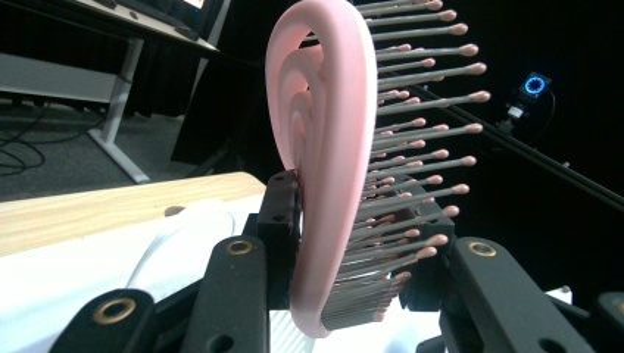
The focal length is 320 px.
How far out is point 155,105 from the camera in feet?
7.350

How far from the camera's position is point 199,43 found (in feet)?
4.088

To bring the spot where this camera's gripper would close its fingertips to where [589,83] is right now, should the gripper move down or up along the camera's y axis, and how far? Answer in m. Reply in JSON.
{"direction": "up", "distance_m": 0.313}

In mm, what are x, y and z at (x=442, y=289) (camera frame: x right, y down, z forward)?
(33, 28, 80)

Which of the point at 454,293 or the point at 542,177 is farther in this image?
the point at 542,177

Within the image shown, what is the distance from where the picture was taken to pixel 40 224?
1.131 feet

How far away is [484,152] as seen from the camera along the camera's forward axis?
119.1 centimetres

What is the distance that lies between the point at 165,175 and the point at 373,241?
1.856m

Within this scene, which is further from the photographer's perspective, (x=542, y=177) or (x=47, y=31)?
(x=47, y=31)

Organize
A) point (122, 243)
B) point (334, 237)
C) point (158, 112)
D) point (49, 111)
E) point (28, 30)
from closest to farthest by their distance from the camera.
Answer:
point (334, 237) → point (122, 243) → point (28, 30) → point (49, 111) → point (158, 112)

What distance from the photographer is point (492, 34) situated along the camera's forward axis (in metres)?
1.163

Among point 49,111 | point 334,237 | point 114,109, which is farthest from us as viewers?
point 49,111

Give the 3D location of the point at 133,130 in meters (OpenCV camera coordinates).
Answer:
(-1.131, -0.295, 2.007)

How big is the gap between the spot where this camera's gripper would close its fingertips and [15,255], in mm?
328

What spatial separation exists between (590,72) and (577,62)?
0.052 metres

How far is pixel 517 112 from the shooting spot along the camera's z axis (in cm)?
114.1

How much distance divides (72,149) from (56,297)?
165.9 centimetres

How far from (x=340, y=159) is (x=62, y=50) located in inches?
75.48

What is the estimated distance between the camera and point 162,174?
5.742ft

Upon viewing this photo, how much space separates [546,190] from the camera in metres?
1.091

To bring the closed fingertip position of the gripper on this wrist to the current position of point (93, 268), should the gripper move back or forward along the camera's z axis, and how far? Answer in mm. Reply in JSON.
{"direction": "forward", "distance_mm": 194}

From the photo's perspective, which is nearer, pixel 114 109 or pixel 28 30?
pixel 28 30

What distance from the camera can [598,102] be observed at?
102.7cm

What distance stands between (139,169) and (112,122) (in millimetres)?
293

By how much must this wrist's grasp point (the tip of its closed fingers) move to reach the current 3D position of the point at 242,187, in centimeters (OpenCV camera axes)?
(-14.8, 1.4, 52.0)

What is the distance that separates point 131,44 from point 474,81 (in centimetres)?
153.0

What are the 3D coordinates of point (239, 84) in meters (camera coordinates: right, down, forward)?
(-0.359, -0.454, 1.570)
